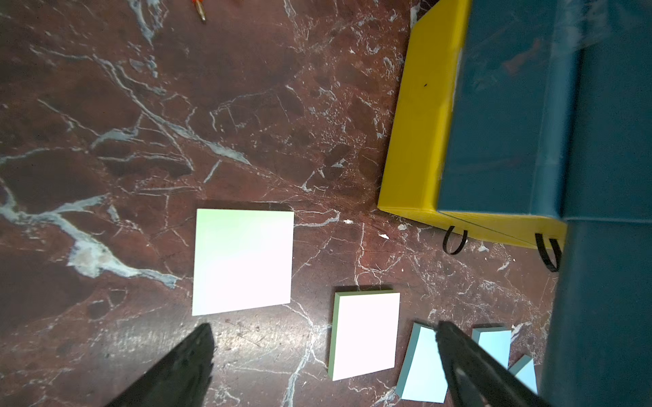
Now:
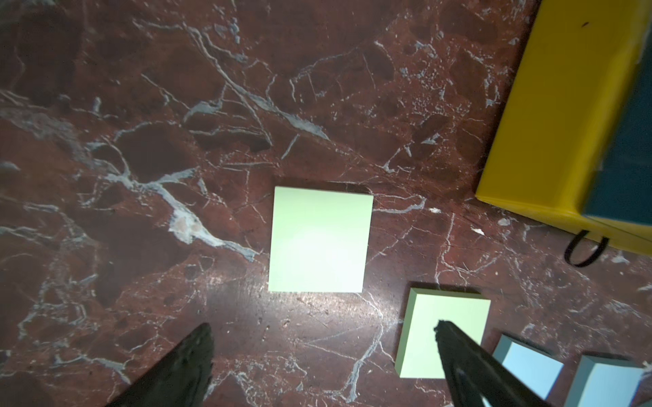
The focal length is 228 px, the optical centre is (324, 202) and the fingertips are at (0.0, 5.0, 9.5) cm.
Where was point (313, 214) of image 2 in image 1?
[238, 233]
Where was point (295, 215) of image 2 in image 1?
[219, 235]
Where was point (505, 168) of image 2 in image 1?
[393, 183]
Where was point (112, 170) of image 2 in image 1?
out of view
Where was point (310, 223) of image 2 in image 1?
[235, 242]
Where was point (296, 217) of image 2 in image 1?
[220, 237]
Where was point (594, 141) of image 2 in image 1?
[436, 160]
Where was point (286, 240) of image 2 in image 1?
[209, 261]
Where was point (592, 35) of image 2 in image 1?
[429, 92]
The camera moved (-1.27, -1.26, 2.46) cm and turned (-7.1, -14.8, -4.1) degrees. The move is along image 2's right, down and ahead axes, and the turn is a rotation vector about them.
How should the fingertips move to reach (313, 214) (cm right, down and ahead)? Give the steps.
In image 1: (238, 233)
Lens distortion: small, but non-square pixels can throw off triangulation
Estimated depth ≈ 17.6 cm
Right of the camera = (x − centre x) × depth ÷ focal length = (313 − 324) × 17.6 ÷ 228 = -0.8 cm
Down from the camera = (y − centre y) × depth ÷ focal length = (214 − 202) × 17.6 ÷ 228 = 0.9 cm
Offset = (right, down, depth) − fingertips = (-0.8, 0.9, 17.6) − (0.0, 5.0, 9.5) = (-0.8, -4.1, 8.1) cm
If I closed now, would that point be between the fingertips? no
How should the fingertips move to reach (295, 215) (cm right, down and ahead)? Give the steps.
In image 1: (219, 235)
Lens distortion: small, but non-square pixels can throw off triangulation
Estimated depth ≈ 17.4 cm
Right of the camera = (x − centre x) × depth ÷ focal length = (295 − 324) × 17.4 ÷ 228 = -2.2 cm
Down from the camera = (y − centre y) × depth ÷ focal length = (215 − 202) × 17.4 ÷ 228 = 1.0 cm
Offset = (right, down, depth) − fingertips = (-2.2, 1.0, 17.4) − (0.0, 5.0, 9.5) = (-2.2, -4.0, 7.9) cm
If I closed now, would that point be between the fingertips? no
